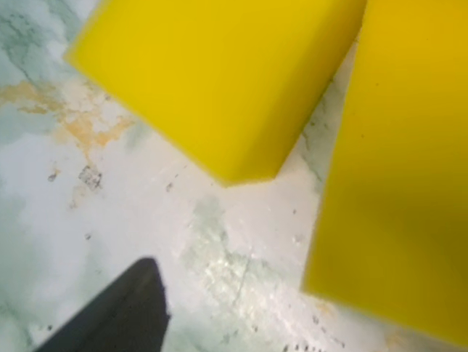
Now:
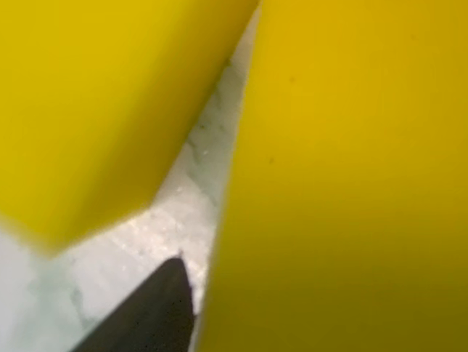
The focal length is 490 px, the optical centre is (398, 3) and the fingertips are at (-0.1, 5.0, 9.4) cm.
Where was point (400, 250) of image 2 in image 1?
[444, 202]
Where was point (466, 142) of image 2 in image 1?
out of view
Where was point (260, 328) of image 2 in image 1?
[351, 247]
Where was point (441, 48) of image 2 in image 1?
out of view
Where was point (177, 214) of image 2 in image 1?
[293, 184]
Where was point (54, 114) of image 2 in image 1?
[230, 98]
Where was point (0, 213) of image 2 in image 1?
[196, 157]
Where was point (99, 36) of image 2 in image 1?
[259, 51]
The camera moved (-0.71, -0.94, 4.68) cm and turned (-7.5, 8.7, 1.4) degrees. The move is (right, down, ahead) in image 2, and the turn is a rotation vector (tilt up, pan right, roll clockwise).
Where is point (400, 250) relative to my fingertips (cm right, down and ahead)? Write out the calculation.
Same point in image 1: (444, 202)
Lens distortion: small
Without the rotation = (444, 202) rotated by (7.5, -8.7, -1.4) degrees = (373, 130)
Shift in y = 130 − 250 = -120 px
Pixels from centre = 130 − 3 = 127 px
Depth = (focal length × move down − pixels from centre × move ahead) ÷ shift = (490 × (-0.94) − 127 × 4.68) ÷ (-120) = (-460.6 − 594.36) ÷ (-120) = -1054.96 ÷ (-120) = 8.8 cm
Right of the camera ≈ 0.0 cm
Down from the camera ≈ 4.2 cm
From the fingertips = (right, down, depth) − fingertips = (0.0, 4.2, 8.8) − (-0.1, 5.0, 9.4) = (0.1, -0.8, -0.6) cm
Would closing now pinch that exact spot? maybe
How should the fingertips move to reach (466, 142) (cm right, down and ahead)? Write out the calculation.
Same point in image 1: out of view, so can't triangulate
Depth by eye ≈ 8.6 cm
Right of the camera = (x − centre x) × depth ÷ focal length = (466 − 398) × 8.6 ÷ 490 = 1.2 cm
Down from the camera = (y − centre y) × depth ÷ focal length = (142 − 3) × 8.6 ÷ 490 = 2.4 cm
From the fingertips = (right, down, depth) − fingertips = (1.2, 2.4, 8.6) − (-0.1, 5.0, 9.4) = (1.3, -2.6, -0.8) cm
Would closing now pinch that exact spot? no
